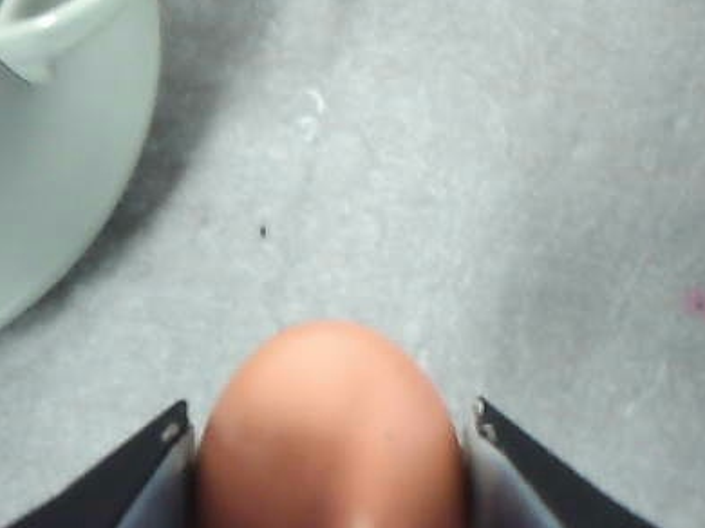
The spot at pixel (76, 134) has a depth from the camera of 25.4 cm.
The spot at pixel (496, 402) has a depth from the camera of 28.5 cm.
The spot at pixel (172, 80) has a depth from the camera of 33.5 cm.
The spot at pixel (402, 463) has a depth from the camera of 10.9 cm.
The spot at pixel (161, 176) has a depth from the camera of 32.4 cm.
